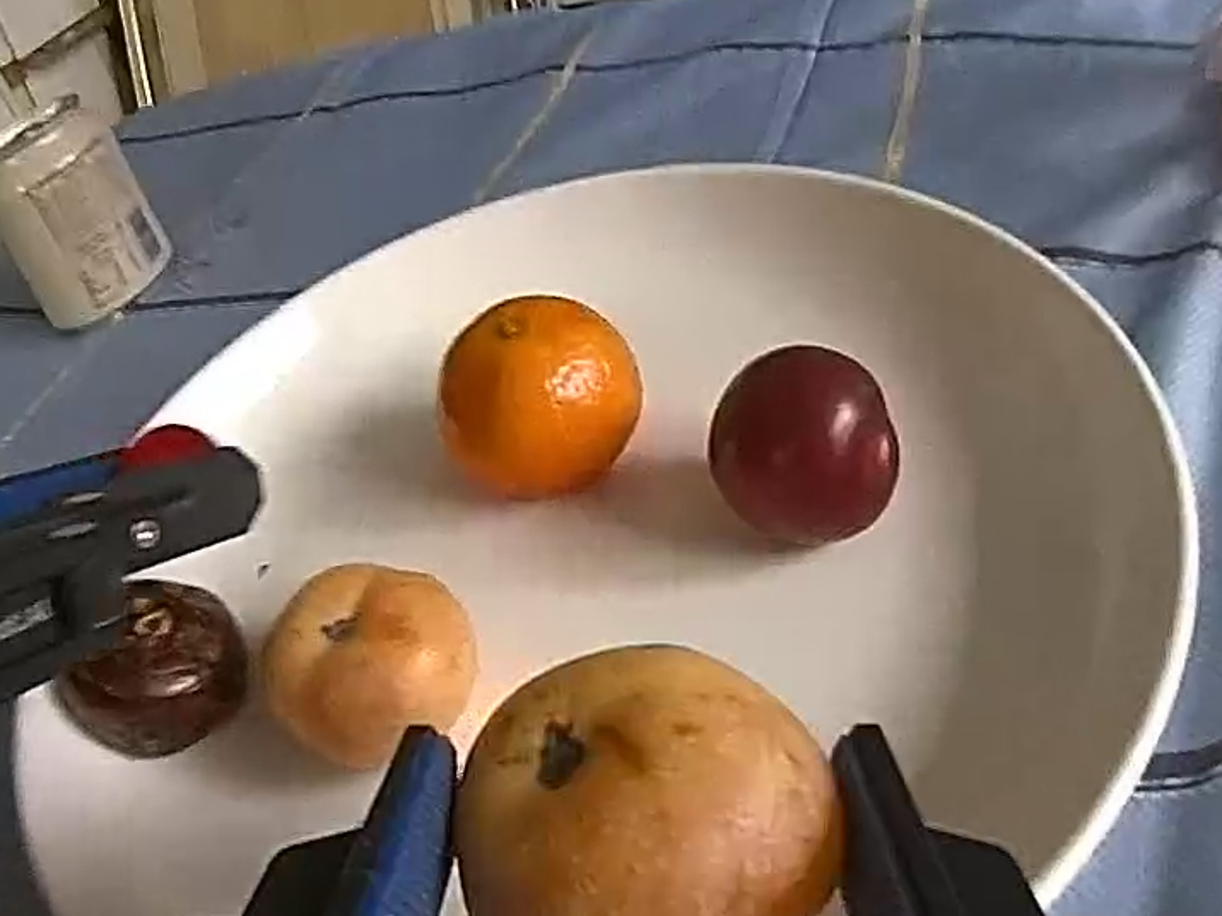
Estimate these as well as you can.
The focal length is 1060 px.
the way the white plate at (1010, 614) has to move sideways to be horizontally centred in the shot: left.
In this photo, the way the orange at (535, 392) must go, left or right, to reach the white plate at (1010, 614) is right.
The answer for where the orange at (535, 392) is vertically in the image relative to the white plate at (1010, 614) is up.
